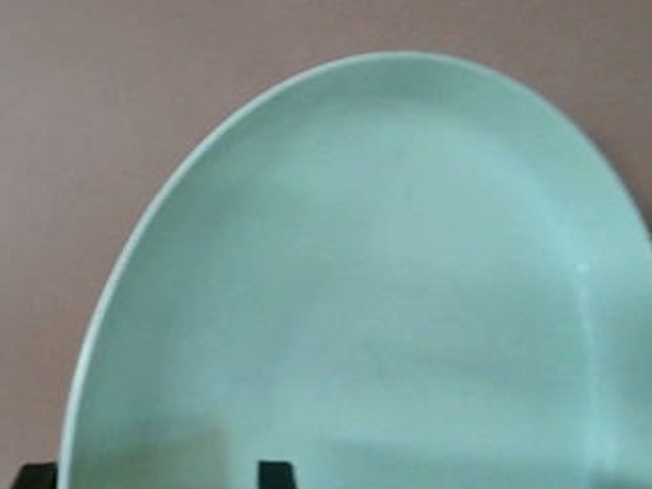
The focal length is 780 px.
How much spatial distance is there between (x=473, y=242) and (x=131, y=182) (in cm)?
27.9

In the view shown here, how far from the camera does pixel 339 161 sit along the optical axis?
0.594ft

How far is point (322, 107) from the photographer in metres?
0.173

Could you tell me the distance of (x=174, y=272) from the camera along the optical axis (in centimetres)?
16.4

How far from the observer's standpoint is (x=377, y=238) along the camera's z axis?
193 mm

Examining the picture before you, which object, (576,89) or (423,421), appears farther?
(576,89)

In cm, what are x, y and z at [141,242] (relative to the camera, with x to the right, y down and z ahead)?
(-3.8, 0.0, 15.6)

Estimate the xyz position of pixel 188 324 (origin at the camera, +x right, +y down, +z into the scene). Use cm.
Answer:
(-3.0, 1.8, 17.0)

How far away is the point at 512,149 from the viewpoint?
19.6cm

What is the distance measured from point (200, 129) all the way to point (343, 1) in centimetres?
10.8

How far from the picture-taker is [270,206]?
6.94 inches

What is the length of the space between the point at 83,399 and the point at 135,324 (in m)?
0.019

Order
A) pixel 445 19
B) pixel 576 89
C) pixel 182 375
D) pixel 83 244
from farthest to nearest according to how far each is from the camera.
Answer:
pixel 83 244
pixel 445 19
pixel 576 89
pixel 182 375

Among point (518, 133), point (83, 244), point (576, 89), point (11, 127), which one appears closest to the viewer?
point (518, 133)

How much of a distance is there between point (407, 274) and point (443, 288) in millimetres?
11

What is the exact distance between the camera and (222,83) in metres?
0.372

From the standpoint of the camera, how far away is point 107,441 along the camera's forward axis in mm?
155

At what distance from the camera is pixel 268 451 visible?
188mm

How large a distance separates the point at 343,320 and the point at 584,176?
0.070m

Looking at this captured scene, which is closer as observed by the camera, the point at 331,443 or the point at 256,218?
the point at 256,218

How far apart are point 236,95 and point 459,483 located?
0.714 ft

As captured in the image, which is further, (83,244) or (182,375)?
(83,244)

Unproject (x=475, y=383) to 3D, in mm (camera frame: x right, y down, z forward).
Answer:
(38, 35, 209)
